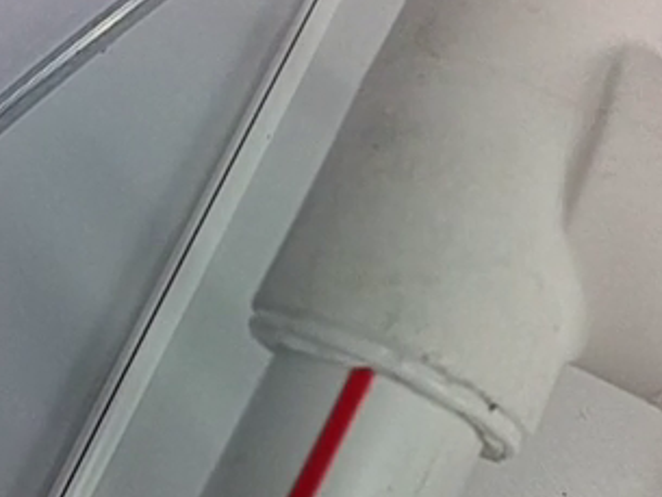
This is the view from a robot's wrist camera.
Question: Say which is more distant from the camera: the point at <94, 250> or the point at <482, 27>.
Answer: the point at <94, 250>

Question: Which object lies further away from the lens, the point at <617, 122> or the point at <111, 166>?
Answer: the point at <111, 166>

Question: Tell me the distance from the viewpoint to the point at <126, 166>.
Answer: approx. 0.534 m

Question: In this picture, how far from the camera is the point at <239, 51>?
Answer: approx. 0.559 m

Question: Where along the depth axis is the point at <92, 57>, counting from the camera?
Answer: approx. 0.575 m

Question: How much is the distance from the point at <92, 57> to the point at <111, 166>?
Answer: approx. 0.110 m

